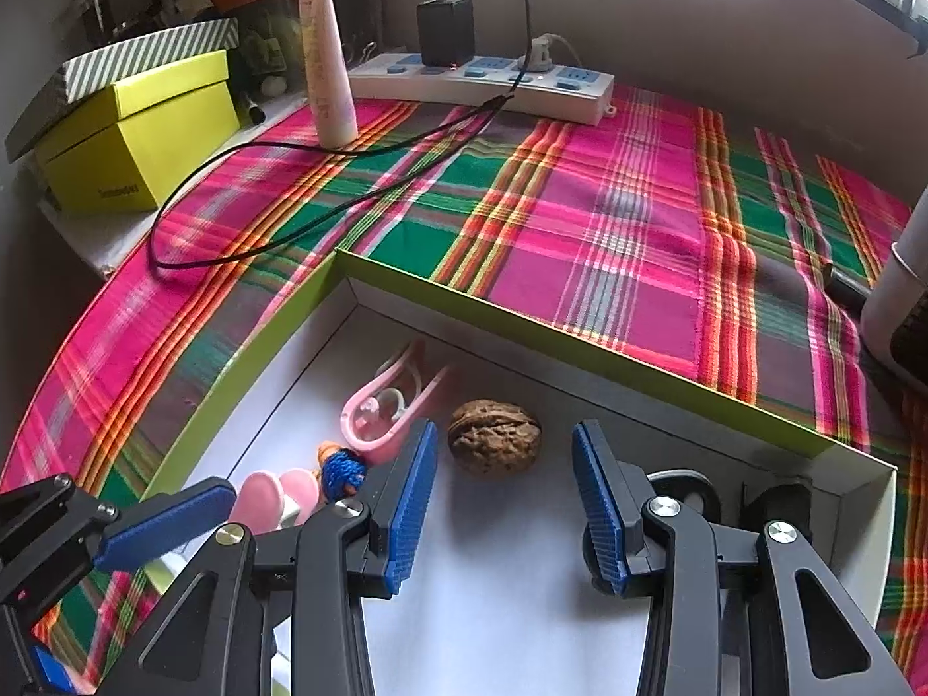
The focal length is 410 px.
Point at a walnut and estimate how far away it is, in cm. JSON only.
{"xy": [495, 440], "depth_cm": 11.8}
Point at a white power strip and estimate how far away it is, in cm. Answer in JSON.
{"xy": [575, 95], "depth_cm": 27.2}
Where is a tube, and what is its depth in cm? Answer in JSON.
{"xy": [325, 68], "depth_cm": 22.3}
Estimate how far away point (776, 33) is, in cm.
27.3
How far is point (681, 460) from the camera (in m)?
0.133
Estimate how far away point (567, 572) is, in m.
0.114
